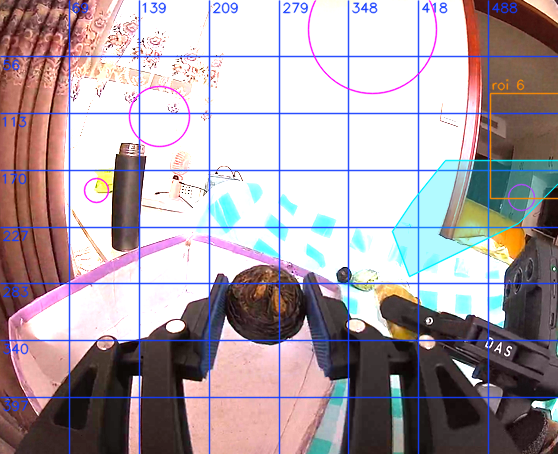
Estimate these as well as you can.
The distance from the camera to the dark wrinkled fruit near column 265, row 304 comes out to 10 centimeters.
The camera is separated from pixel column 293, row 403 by 24 centimeters.
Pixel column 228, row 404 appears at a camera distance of 22 centimeters.
